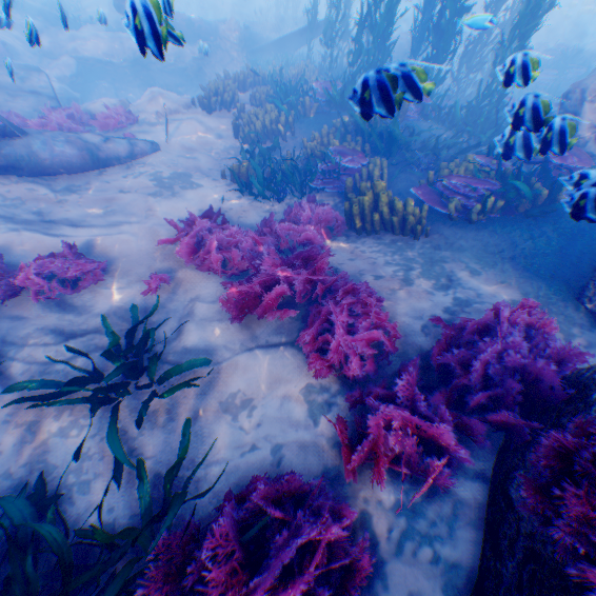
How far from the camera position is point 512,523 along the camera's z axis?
8.46 feet

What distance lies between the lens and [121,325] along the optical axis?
4.66m

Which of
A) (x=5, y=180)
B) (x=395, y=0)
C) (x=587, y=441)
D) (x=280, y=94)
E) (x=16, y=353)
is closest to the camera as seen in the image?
(x=587, y=441)

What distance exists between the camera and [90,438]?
3.52 metres

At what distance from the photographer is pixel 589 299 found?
4.48 metres

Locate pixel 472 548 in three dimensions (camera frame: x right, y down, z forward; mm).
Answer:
(1342, 1929, 2747)

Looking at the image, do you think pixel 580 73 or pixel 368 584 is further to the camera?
pixel 580 73

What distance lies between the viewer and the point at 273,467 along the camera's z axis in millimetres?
3293

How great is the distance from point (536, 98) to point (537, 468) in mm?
3536

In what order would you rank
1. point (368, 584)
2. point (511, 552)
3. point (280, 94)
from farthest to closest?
point (280, 94) > point (368, 584) > point (511, 552)

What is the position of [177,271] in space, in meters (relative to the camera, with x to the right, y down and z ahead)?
(-2.01, -0.46, 5.50)

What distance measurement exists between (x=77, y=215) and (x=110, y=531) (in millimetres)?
5846

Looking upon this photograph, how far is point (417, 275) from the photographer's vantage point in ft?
16.7

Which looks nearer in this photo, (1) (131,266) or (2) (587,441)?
(2) (587,441)

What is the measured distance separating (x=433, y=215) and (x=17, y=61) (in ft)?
71.2

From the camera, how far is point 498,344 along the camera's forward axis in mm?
3280

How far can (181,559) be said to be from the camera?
2.56 metres

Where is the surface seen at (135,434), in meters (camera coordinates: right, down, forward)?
(-1.74, 1.45, 3.59)

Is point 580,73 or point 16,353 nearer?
point 16,353

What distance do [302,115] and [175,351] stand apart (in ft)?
27.0

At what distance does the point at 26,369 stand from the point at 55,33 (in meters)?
22.6

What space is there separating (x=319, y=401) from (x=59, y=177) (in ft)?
26.1

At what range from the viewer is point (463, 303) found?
4.55m
